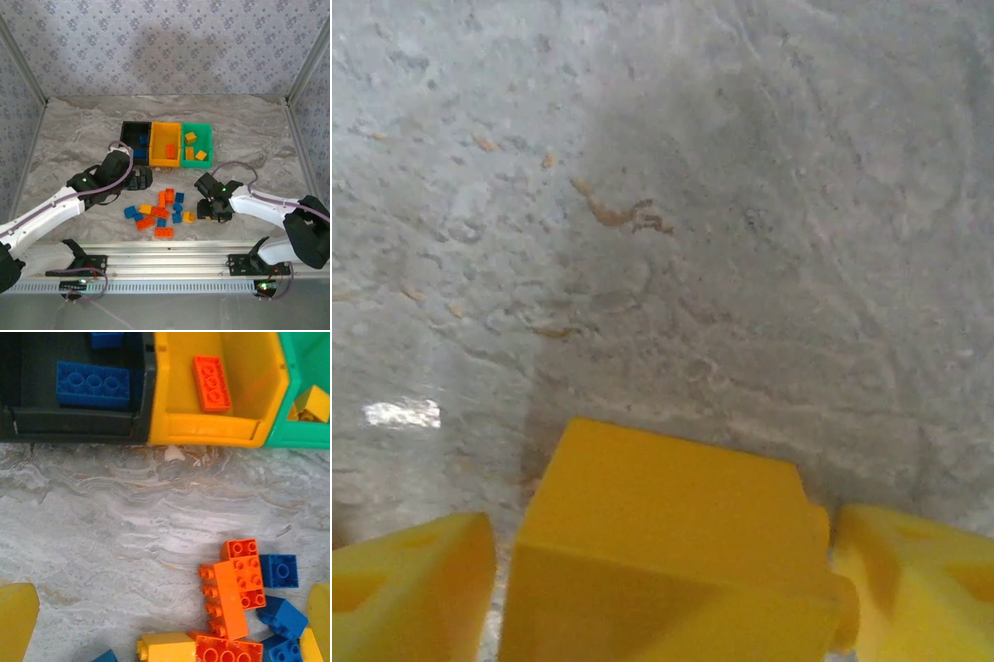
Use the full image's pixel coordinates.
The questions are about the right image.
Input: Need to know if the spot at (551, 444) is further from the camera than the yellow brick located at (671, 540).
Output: Yes.
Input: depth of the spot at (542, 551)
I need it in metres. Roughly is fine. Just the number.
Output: 0.06
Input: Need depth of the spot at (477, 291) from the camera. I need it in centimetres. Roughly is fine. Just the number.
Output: 8
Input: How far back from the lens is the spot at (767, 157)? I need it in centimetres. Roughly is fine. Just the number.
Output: 8
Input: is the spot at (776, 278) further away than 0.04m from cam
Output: Yes.
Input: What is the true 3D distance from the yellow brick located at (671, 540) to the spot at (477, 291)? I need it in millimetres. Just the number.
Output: 47
